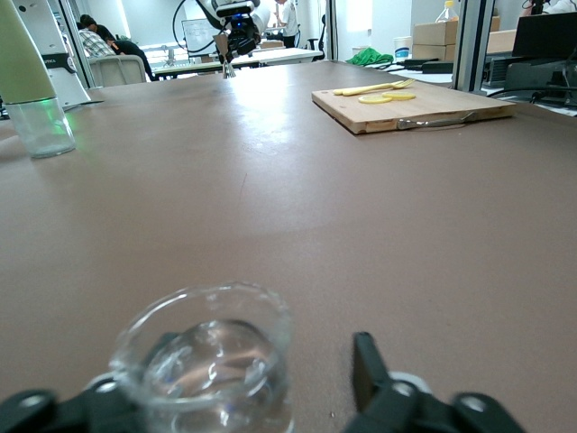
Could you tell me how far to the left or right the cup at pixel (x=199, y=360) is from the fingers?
Left: 2.6 centimeters.
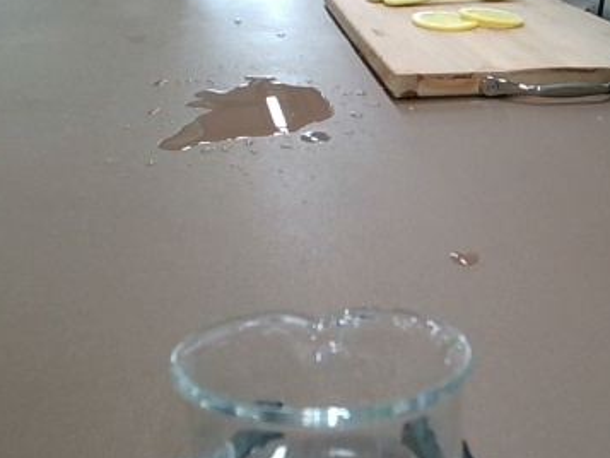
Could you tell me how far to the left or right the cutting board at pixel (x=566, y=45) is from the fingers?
Right: 15.1 centimeters.
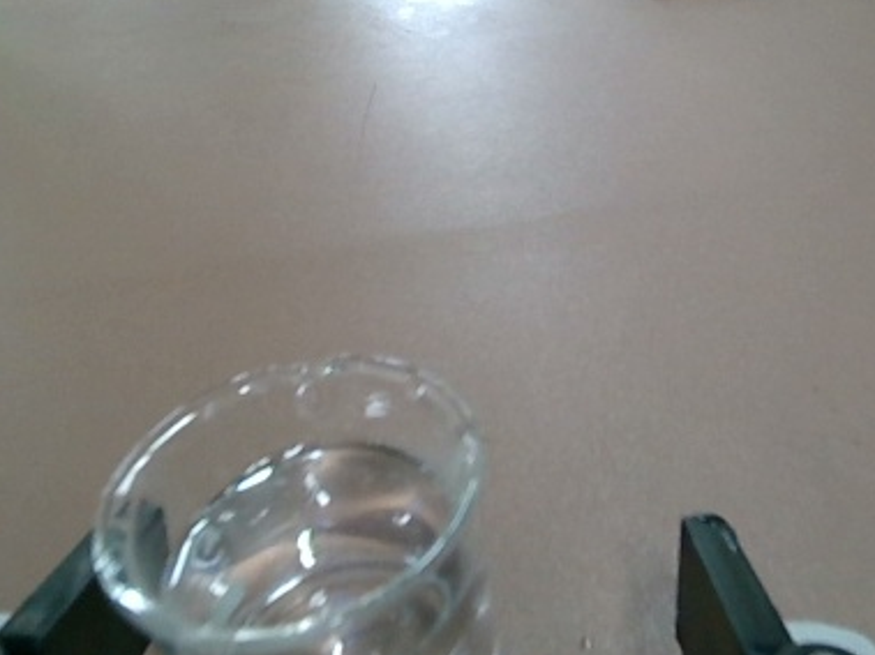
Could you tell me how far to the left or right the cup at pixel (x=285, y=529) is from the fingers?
Left: 2.7 centimeters.
